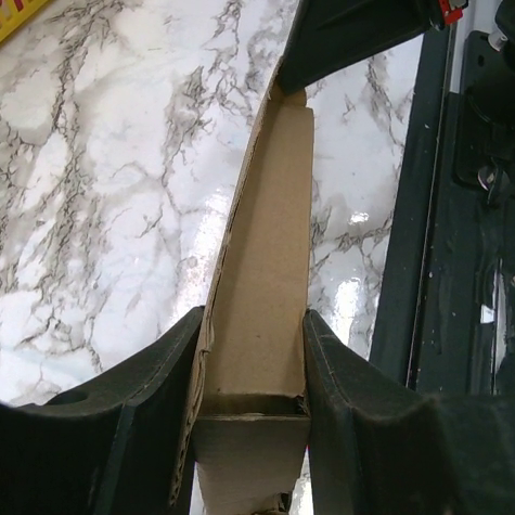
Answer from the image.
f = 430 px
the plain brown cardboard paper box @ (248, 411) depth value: 4.4 inches.
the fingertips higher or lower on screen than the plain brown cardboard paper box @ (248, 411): Higher.
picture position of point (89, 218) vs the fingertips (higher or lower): Higher.
